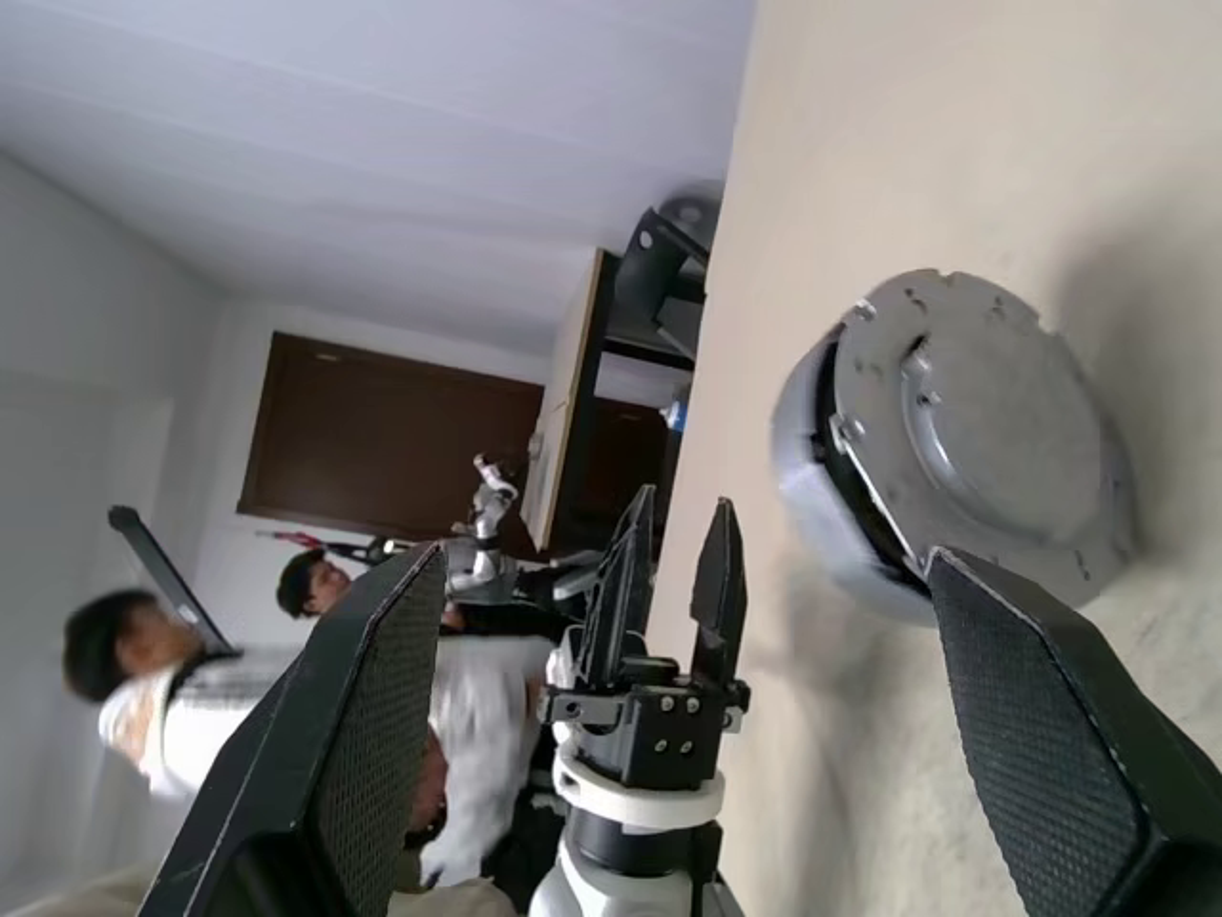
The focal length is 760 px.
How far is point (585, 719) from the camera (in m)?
0.263
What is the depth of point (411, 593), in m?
0.086
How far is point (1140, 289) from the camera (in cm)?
19.4
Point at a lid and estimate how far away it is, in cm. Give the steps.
Location: (991, 438)
Edge pixels: (883, 286), (1082, 600)
Span in the image = sqrt((1082 - 883)^2 + (600 - 286)^2) = 372 px
Physical span ≈ 8.7 cm
Depth = focal length * physical span / span in the image = 760 * 8.7 / 372 = 17.8 cm
